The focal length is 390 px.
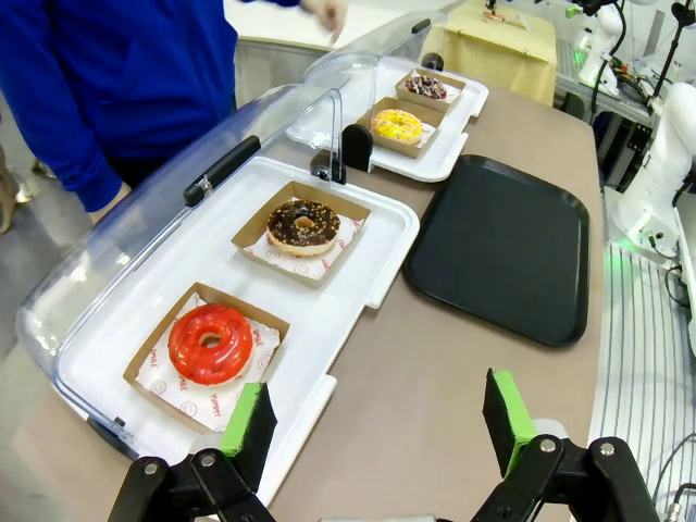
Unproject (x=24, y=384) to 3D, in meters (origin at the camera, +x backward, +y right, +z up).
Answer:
(-1.219, -1.379, -0.502)

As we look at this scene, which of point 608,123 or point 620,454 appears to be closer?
point 620,454

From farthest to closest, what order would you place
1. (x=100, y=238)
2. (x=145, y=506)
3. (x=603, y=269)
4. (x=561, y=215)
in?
(x=561, y=215), (x=603, y=269), (x=100, y=238), (x=145, y=506)

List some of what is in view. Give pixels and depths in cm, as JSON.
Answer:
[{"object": "tray", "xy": [504, 245], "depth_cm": 55.5}, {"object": "yellow donut", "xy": [396, 126], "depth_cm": 67.5}, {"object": "red donut", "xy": [211, 342], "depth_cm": 39.9}]

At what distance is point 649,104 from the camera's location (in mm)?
1233

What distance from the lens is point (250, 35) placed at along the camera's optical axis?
1.106 metres

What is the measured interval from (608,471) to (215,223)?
55.1 centimetres

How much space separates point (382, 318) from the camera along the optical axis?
46.6cm

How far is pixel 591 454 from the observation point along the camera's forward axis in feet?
0.272

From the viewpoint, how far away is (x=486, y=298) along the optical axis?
493 mm

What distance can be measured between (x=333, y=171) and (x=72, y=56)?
1.442ft

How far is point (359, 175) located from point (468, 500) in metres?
0.503

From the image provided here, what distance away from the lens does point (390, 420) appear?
1.266 feet

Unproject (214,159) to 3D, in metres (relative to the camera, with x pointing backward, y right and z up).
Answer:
(-0.330, -0.119, 0.096)

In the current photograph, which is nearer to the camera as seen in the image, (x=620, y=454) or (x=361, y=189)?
(x=620, y=454)

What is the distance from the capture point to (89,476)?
31.5 cm

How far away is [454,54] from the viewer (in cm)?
158.7

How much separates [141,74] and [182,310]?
1.210 ft
